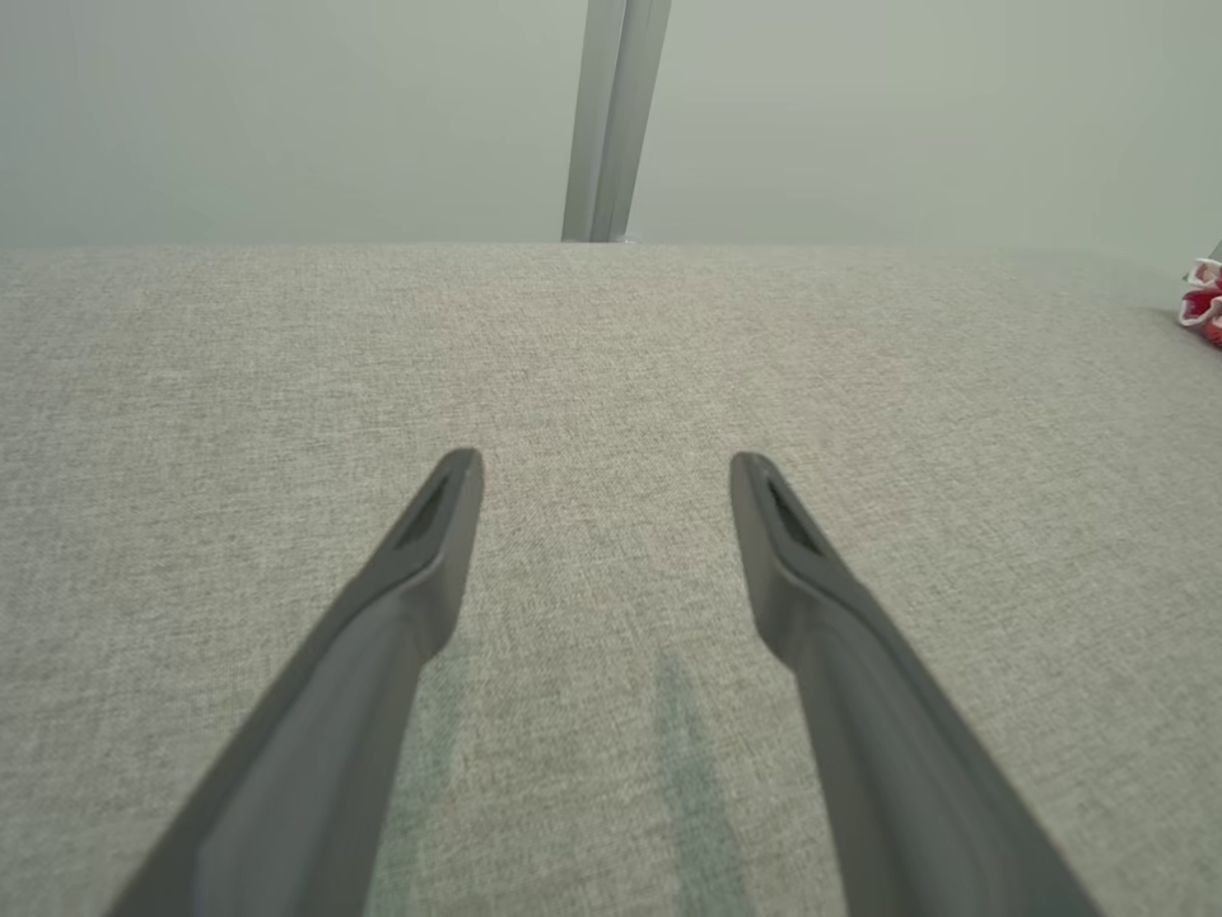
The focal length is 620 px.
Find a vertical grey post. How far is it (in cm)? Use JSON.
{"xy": [623, 46], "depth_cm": 54.0}
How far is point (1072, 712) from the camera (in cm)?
13.9
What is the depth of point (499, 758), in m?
0.12
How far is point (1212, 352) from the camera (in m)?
0.33
